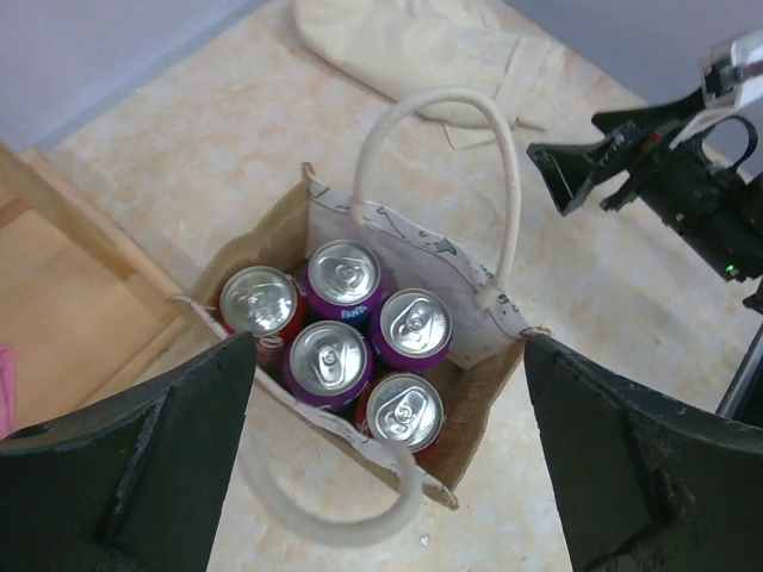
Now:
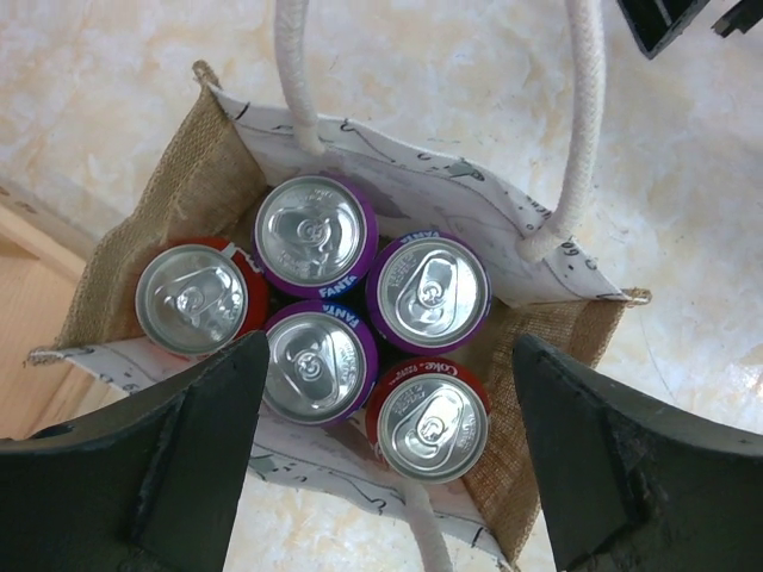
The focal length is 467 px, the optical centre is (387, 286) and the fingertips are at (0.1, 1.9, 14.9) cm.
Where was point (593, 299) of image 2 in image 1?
[517, 338]
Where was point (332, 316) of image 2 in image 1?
[348, 327]
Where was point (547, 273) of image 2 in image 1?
[490, 320]
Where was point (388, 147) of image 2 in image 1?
[402, 225]
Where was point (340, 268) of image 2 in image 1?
[358, 299]
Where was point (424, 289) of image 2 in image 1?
[411, 319]
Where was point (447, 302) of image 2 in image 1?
[425, 330]
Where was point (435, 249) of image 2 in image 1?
[421, 297]
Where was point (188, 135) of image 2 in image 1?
[290, 198]
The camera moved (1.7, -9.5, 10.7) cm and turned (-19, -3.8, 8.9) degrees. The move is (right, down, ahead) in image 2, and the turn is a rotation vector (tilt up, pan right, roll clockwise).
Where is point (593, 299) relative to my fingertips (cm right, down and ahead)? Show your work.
In image 1: (517, 338)
Lens distortion: small
Corrected for the turn = (517, 338) rotated by (19, 3.8, -8.9) degrees = (549, 157)
Parallax in y = 157 - 299 = -142 px
Pixels from centre = 157 - 286 = -129 px
Depth = (focal length × move down - pixels from centre × move ahead) / parallax = (467 × (-9.5) - (-129) × 10.7) / (-142) = (-4436.5 - (-1380.3)) / (-142) = -3056.2 / (-142) = 21.5 cm
Right of the camera = (x - centre x) × depth / focal length = (593 - 387) × 21.5 / 467 = 9.5 cm
Down from the camera = (y - centre y) × depth / focal length = (299 - 286) × 21.5 / 467 = 0.6 cm
Offset = (right, down, depth) - fingertips = (9.5, 0.6, 21.5) - (0.1, 1.9, 14.9) = (9.4, -1.3, 6.6) cm
Would closing now pinch that exact spot? no
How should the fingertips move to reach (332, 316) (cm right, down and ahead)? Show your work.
In image 1: (348, 327)
Lens distortion: small
Corrected for the turn = (348, 327) rotated by (19, 3.8, -8.9) degrees = (373, 174)
Parallax in y = 174 - 316 = -142 px
Pixels from centre = 174 - 286 = -112 px
Depth = (focal length × move down - pixels from centre × move ahead) / parallax = (467 × (-9.5) - (-112) × 10.7) / (-142) = (-4436.5 - (-1198.4)) / (-142) = -3238.1 / (-142) = 22.8 cm
Right of the camera = (x - centre x) × depth / focal length = (332 - 387) × 22.8 / 467 = -2.7 cm
Down from the camera = (y - centre y) × depth / focal length = (316 - 286) × 22.8 / 467 = 1.5 cm
Offset = (right, down, depth) - fingertips = (-2.7, 1.5, 22.8) - (0.1, 1.9, 14.9) = (-2.8, -0.4, 7.9) cm
Would closing now pinch that exact spot? no
